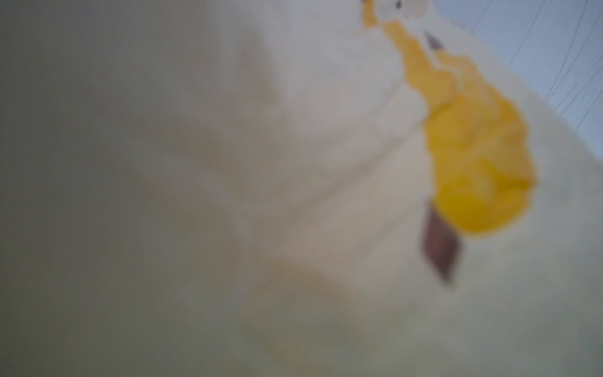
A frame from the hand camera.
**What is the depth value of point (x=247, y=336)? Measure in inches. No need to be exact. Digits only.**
3

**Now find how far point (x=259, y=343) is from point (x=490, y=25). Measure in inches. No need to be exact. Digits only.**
26

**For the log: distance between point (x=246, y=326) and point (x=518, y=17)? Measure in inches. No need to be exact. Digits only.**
26

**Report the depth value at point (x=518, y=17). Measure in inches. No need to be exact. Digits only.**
16

